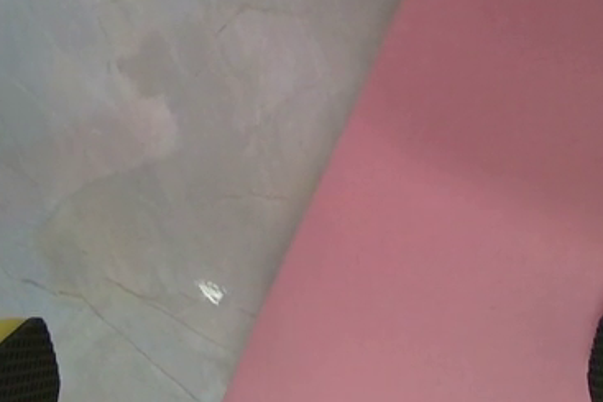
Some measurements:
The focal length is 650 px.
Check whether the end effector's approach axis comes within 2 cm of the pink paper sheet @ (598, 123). no
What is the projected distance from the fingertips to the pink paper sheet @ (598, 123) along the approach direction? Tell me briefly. 2.2 cm.
